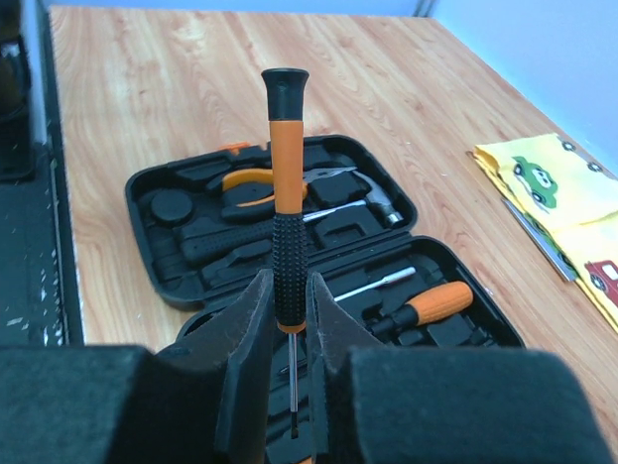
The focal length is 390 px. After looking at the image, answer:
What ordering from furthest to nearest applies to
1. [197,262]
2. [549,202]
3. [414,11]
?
[414,11] → [549,202] → [197,262]

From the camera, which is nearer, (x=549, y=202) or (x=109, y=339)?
(x=109, y=339)

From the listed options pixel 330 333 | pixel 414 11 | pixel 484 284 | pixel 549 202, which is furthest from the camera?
pixel 414 11

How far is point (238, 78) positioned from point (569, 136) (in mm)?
535

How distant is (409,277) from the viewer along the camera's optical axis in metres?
0.35

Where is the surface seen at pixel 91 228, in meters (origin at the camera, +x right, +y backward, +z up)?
(-0.188, -0.330, 0.003)

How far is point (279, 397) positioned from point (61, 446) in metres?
0.24

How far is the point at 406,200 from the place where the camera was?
0.39 m

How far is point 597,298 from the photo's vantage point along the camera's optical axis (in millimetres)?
398

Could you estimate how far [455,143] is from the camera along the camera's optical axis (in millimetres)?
533

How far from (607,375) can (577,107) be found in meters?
0.45

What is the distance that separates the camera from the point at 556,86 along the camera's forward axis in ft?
2.09

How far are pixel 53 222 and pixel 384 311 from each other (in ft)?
0.96

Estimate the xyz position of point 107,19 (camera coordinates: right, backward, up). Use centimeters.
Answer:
(-28.8, -54.3, 30.4)

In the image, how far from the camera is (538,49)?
65.2 centimetres

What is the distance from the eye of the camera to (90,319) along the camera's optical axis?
28.3cm

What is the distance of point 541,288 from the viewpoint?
1.310ft

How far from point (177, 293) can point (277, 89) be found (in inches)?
8.71

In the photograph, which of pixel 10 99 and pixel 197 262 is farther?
pixel 10 99

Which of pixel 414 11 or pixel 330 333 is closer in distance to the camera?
pixel 330 333

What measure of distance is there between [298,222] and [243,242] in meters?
0.20

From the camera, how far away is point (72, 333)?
10.85 inches

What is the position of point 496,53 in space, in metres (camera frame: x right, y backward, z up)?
(0.353, -0.718, 0.337)
